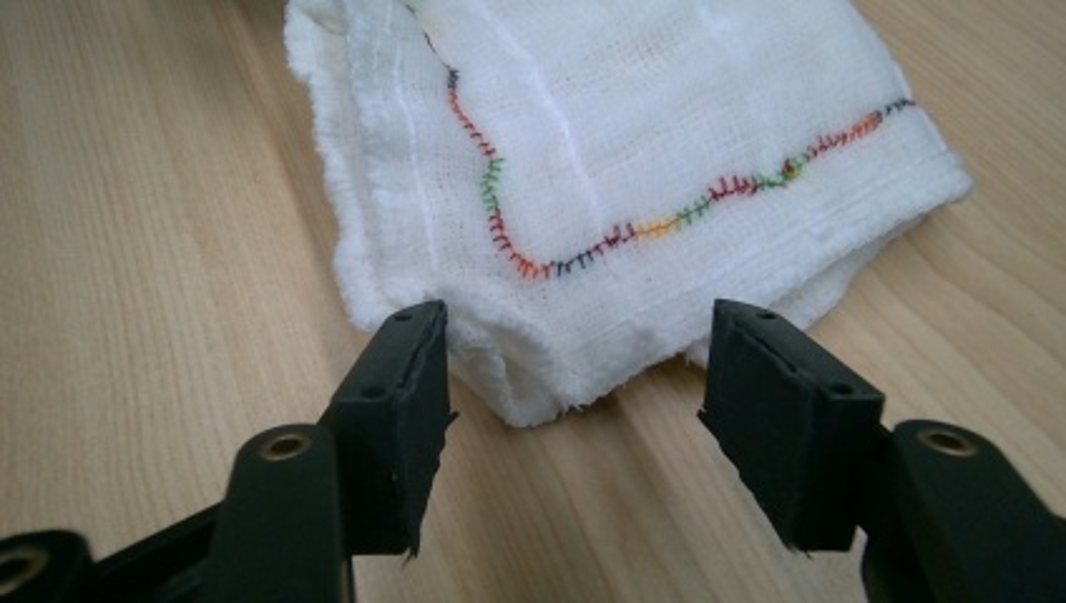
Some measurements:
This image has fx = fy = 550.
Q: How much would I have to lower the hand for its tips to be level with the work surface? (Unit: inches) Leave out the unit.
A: 0.8
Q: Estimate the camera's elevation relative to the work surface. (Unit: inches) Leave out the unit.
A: 4.9
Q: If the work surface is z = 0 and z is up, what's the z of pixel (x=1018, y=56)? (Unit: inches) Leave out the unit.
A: 0.0
